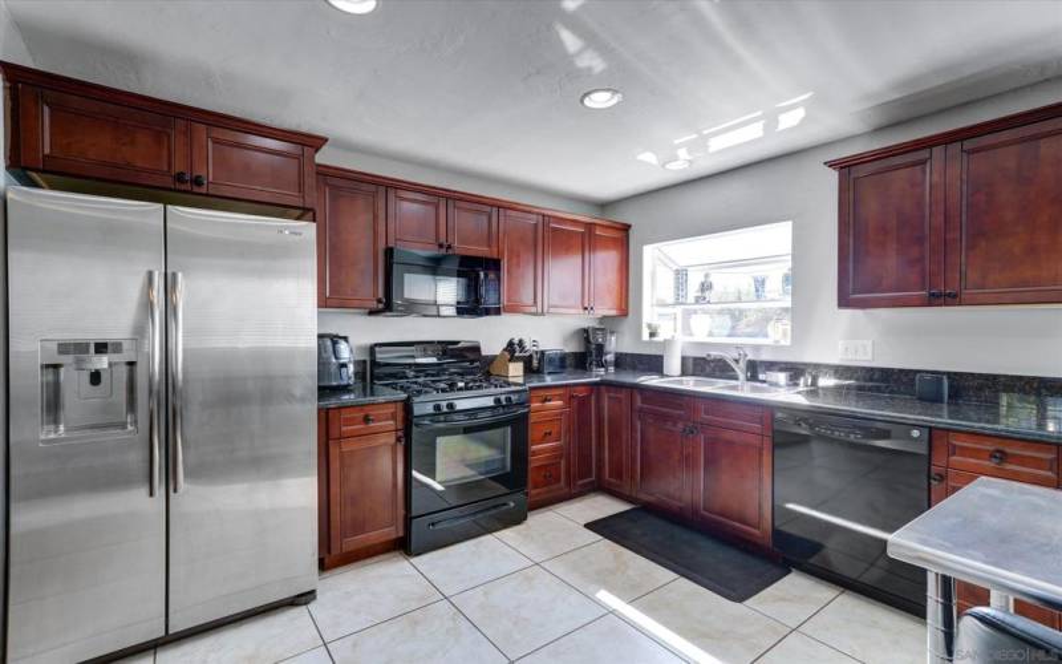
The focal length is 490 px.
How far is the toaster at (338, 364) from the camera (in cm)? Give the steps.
Opposite edges: (335, 333), (335, 388)
True size ≈ 32.2 cm
Apparent size = 388 − 333 = 55 px
Depth = focal length × true size / apparent size = 490 × 32.2 / 55 = 286.9 cm
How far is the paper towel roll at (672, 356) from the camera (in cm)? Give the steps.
Opposite edges: (673, 337), (671, 376)
True size ≈ 30.7 cm
Apparent size = √((673 − 671)² + (376 − 337)²) = 39 px
Depth = focal length × true size / apparent size = 490 × 30.7 / 39 = 385.7 cm
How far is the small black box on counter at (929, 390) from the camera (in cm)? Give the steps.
Opposite edges: (914, 388), (948, 388)
True size ≈ 17.3 cm
Apparent size = 948 − 914 = 34 px
Depth = focal length × true size / apparent size = 490 × 17.3 / 34 = 249.3 cm
